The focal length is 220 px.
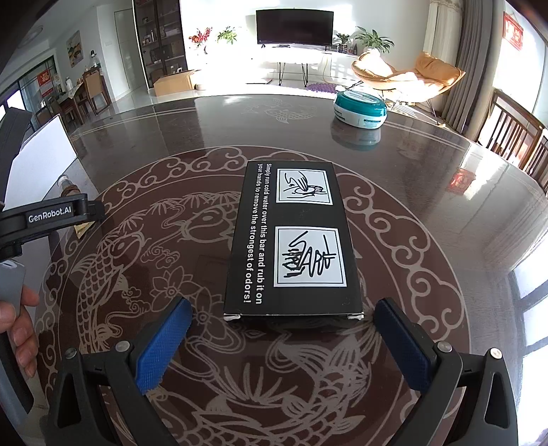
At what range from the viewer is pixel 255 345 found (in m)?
0.101

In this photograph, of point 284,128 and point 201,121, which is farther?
point 201,121

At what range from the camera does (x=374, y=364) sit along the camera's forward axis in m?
0.089

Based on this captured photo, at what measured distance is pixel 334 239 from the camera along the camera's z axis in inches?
3.93

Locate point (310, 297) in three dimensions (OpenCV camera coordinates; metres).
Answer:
(0.014, 0.030, 0.083)

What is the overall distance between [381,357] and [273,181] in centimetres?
11.8

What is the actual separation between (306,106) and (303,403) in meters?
0.343

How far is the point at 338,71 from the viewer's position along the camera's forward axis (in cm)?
194.1

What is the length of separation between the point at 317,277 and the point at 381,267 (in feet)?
0.213

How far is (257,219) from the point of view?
10.9 centimetres

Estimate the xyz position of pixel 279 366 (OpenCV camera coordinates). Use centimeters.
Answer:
(0.2, 7.2, 9.4)

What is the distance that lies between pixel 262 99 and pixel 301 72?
228.4 cm

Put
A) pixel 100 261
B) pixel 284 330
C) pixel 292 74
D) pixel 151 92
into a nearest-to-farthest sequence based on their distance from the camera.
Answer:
pixel 284 330 → pixel 100 261 → pixel 292 74 → pixel 151 92

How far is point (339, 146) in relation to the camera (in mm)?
217

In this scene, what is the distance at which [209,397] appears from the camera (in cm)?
8.2

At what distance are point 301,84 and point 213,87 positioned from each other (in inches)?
41.62

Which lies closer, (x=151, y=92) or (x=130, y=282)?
(x=130, y=282)

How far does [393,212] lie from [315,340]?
0.117 meters

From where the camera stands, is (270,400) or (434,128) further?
(434,128)

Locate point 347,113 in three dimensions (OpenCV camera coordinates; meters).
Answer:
(0.091, -0.140, 0.241)

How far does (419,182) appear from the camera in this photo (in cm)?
18.2

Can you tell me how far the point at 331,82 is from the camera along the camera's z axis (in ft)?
6.731

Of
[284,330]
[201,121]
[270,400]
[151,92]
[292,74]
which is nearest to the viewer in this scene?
[270,400]
